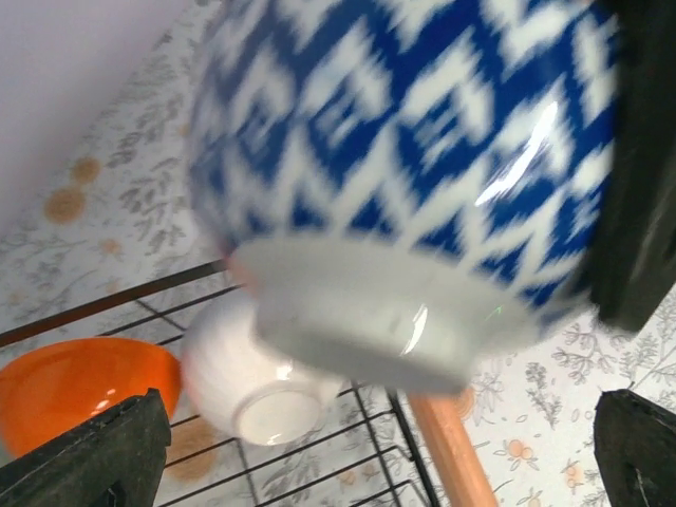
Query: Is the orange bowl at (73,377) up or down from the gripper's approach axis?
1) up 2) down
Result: 2) down
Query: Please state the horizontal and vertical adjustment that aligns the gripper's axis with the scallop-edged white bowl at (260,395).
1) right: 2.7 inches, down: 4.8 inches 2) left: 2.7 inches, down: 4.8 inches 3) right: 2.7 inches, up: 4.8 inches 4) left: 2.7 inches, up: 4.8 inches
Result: 2) left: 2.7 inches, down: 4.8 inches
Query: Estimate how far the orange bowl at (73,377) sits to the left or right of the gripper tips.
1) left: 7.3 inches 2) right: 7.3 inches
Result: 1) left: 7.3 inches
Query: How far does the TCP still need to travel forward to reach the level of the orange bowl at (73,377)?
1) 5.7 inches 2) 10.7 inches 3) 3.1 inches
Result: 1) 5.7 inches
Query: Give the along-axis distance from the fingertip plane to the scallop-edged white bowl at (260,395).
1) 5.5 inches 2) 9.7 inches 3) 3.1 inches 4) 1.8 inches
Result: 1) 5.5 inches
